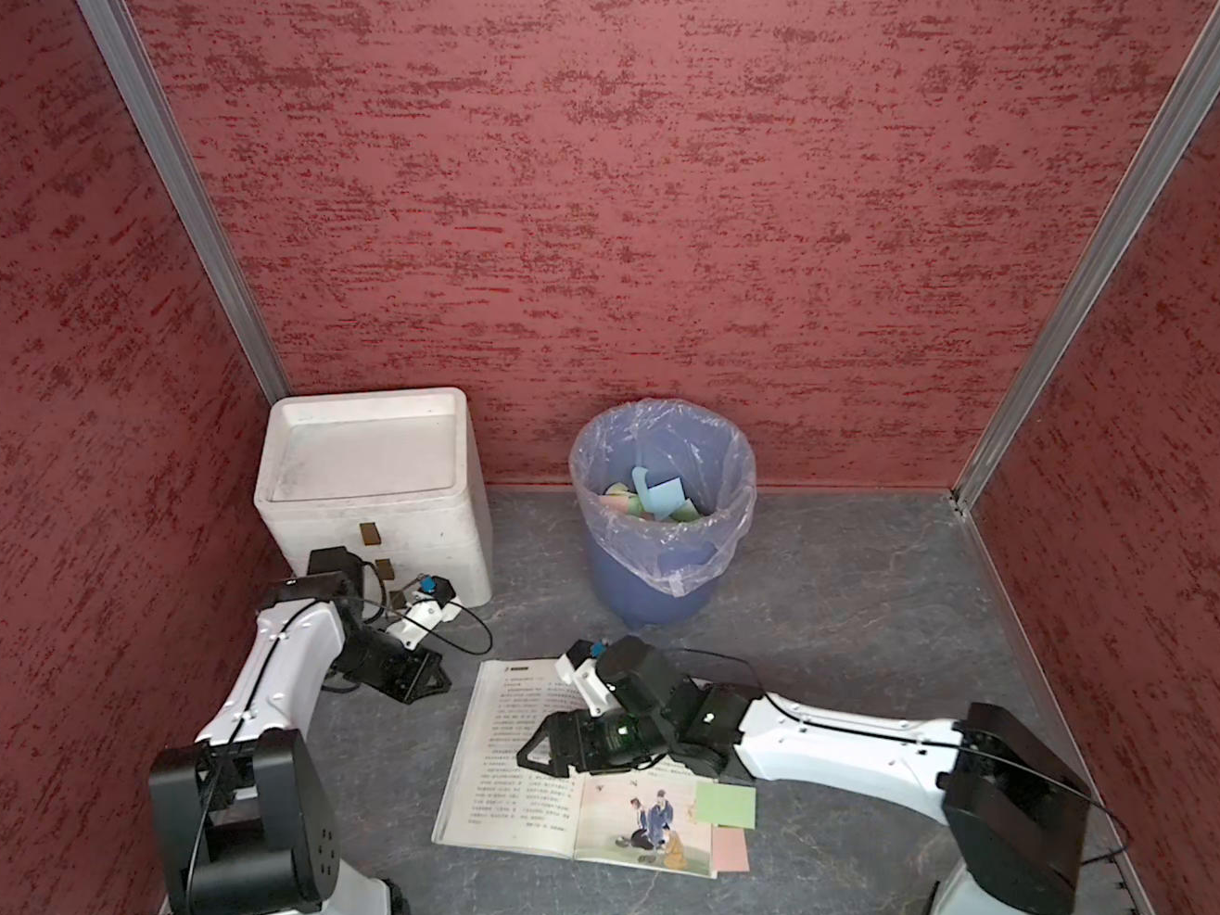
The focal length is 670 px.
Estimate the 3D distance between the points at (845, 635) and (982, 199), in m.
0.624
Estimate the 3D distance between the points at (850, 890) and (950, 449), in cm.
77.7
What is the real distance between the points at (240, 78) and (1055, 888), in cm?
110.2
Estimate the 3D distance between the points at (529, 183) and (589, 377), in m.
0.306
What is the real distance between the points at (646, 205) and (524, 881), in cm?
86.2
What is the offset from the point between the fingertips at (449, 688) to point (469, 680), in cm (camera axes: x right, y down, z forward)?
-0.4, 1.7, 13.9
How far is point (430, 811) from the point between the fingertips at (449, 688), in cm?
16.4
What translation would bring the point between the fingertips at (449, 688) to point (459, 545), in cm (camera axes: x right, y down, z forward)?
-0.8, -18.2, 9.1
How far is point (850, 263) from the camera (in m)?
0.936
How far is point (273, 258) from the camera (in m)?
0.936
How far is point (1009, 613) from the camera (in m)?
1.132
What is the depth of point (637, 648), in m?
0.656
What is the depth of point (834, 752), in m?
0.532
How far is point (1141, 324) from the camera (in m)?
0.862
